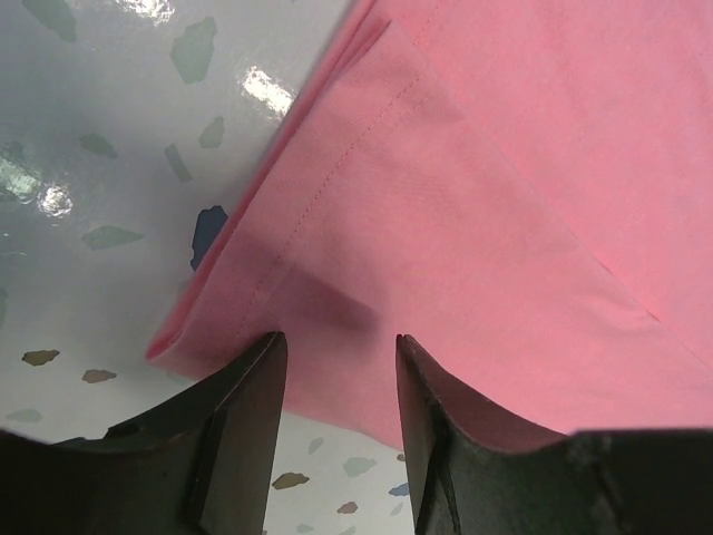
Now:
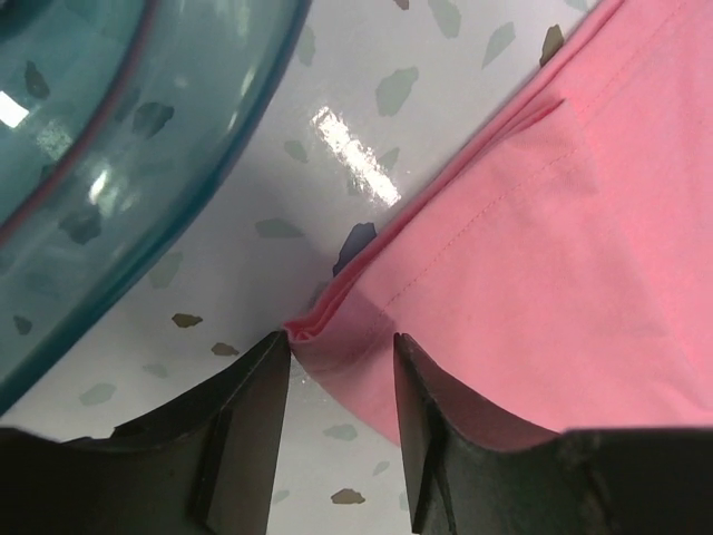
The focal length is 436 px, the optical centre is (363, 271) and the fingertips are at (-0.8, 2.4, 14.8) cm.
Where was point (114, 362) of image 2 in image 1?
out of view
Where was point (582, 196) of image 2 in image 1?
[447, 125]
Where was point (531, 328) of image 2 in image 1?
[431, 273]
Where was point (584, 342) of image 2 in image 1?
[492, 275]
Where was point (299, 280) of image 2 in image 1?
[156, 285]
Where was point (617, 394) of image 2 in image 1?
[541, 316]
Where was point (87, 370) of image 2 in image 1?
out of view
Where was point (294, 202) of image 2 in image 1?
[119, 203]
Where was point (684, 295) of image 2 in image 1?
[586, 203]
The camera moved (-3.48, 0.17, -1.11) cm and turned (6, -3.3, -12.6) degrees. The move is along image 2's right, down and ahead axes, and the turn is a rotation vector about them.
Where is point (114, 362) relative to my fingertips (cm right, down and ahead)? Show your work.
In image 1: out of view, so can't triangulate
Depth by eye: about 13.8 cm
Right of the camera = (x - centre x) * depth / focal length = (114 - 363) * 13.8 / 436 = -7.9 cm
Down from the camera = (y - centre y) * depth / focal length = (362 - 271) * 13.8 / 436 = 2.9 cm
From the fingertips = (right, down, depth) - fingertips = (-7.9, 2.9, 13.8) - (-0.8, 2.4, 14.8) = (-7.1, 0.5, -1.0) cm
Is that point where the fingertips would close? no
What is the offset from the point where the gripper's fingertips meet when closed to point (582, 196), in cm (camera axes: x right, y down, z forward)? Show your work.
In image 1: (447, 125)
Lens distortion: small
Without the rotation = (447, 125) rotated by (-6, 3.3, 12.6) degrees = (495, 196)
Parallax in x = 495 - 582 = -87 px
Pixels from centre = 495 - 363 = 132 px
Depth = (focal length * move right - pixels from centre * move ahead) / parallax = (436 * (-3.48) - 132 * (-1.11)) / (-87) = (-1517.28 - (-146.52)) / (-87) = -1370.76 / (-87) = 15.8 cm
Right of the camera = (x - centre x) * depth / focal length = (582 - 363) * 15.8 / 436 = 7.9 cm
Down from the camera = (y - centre y) * depth / focal length = (196 - 271) * 15.8 / 436 = -2.7 cm
From the fingertips = (right, down, depth) - fingertips = (7.9, -2.7, 15.8) - (-0.8, 2.4, 14.8) = (8.7, -5.1, 1.0) cm
Is that point where the fingertips would close? no
